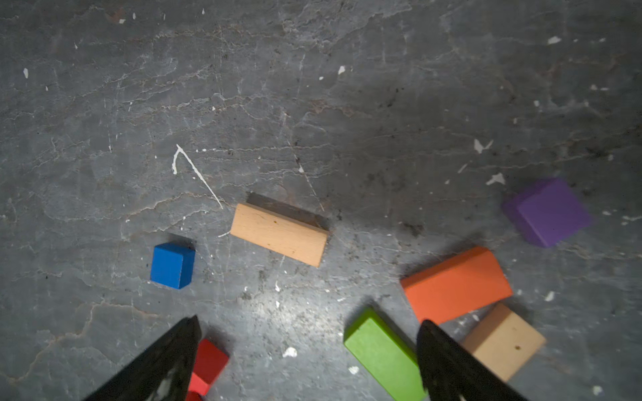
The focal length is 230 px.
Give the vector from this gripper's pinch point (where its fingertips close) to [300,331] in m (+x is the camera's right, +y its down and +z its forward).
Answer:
(-0.005, 0.050, 0.090)

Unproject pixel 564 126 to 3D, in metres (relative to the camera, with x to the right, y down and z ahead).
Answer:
(0.168, -0.046, 0.146)

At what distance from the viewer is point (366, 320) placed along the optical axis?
0.525ft

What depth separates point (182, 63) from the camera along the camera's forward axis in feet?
0.657

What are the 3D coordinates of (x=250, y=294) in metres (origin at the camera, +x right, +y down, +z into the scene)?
(-0.049, 0.075, 0.193)

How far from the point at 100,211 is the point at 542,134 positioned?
37.2 centimetres

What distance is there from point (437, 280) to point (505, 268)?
0.051 metres

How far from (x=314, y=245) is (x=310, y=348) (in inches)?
3.29

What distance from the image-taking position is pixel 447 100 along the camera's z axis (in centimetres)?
15.9

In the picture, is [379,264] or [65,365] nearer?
[379,264]

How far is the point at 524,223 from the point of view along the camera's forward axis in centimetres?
14.2

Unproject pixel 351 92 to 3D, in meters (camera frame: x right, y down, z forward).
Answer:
(0.034, -0.078, 0.172)

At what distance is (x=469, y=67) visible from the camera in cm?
15.6

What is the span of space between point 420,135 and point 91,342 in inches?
14.09

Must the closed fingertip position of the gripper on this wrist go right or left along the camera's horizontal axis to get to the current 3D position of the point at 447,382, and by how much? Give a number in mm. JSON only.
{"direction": "right", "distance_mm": 48}

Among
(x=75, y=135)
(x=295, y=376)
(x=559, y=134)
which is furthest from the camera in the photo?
(x=75, y=135)

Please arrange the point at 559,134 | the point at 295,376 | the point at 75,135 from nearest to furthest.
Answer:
the point at 559,134, the point at 295,376, the point at 75,135

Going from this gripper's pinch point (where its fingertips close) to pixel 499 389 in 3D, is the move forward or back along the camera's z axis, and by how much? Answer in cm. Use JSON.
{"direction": "back", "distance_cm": 3.6}

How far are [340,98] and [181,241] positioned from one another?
0.181 metres

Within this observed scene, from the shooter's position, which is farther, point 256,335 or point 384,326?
point 256,335

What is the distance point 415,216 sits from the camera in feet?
0.541

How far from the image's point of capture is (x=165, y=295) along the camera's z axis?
0.687ft

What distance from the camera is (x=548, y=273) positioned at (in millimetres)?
151

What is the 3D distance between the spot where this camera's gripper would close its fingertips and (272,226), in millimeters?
88

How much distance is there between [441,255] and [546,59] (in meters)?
0.139

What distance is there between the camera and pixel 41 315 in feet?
0.794

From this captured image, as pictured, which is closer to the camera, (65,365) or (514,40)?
(514,40)
